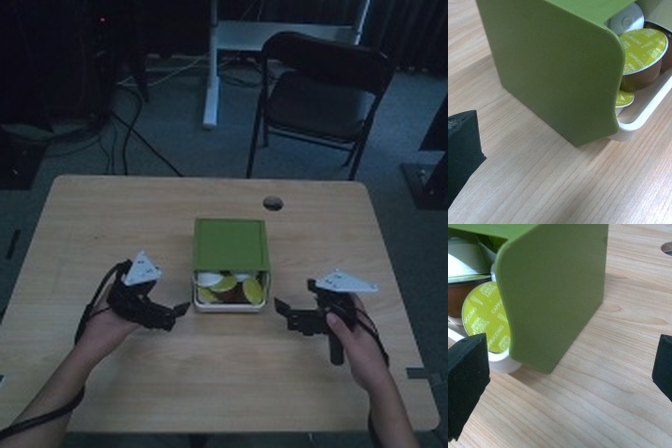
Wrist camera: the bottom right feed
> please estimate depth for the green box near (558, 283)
149 millimeters
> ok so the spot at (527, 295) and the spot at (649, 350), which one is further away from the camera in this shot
the spot at (649, 350)
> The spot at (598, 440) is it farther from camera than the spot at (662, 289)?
no
